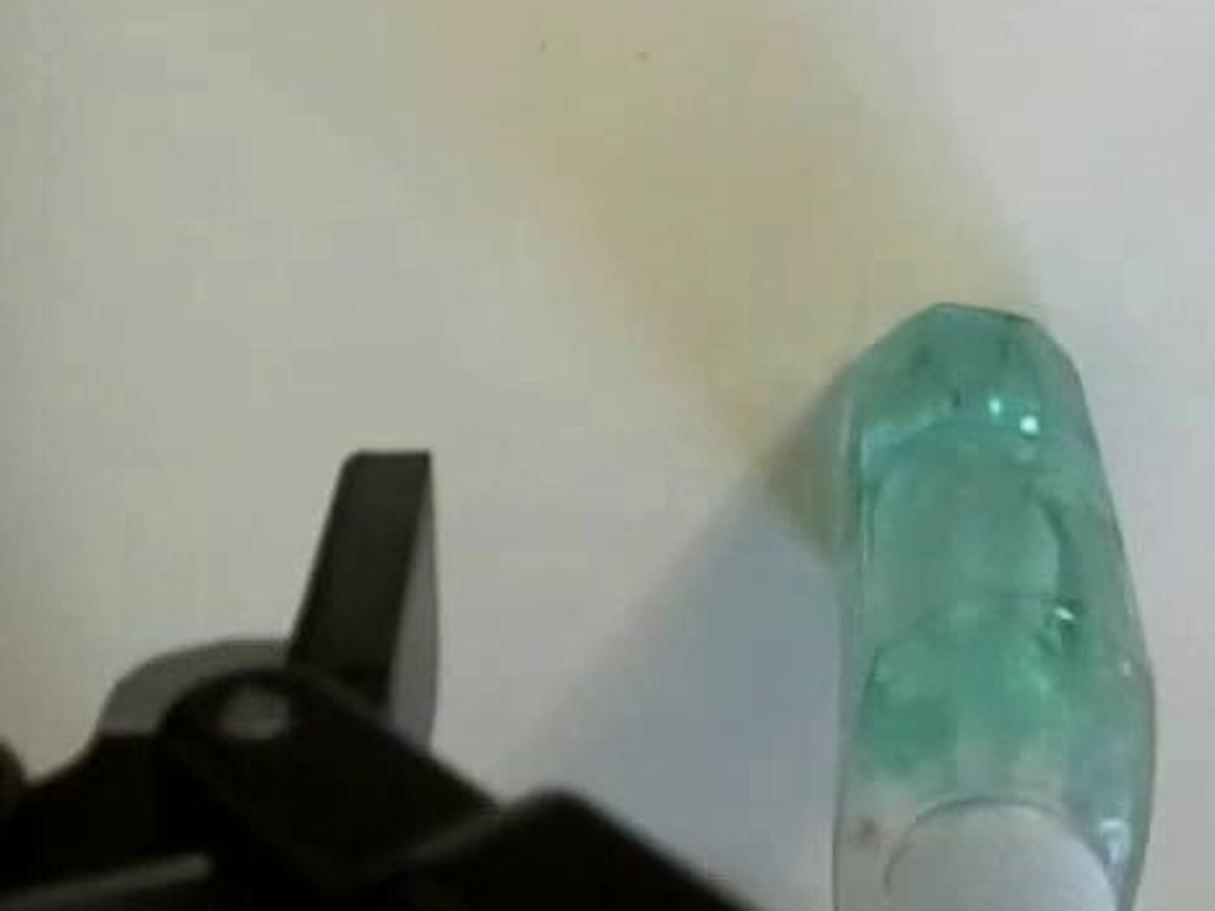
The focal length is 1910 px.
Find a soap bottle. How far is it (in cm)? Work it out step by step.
Pixel: (995, 592)
Edges: (836, 636), (1143, 628)
Size in pixels = √((1143 - 836)² + (636 - 628)²) = 307 px
Actual size ≈ 4.3 cm
Depth = focal length · actual size / size in pixels = 1910 · 4.3 / 307 = 26.8 cm
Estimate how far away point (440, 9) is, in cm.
32.2
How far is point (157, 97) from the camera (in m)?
0.335
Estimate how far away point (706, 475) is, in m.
0.354
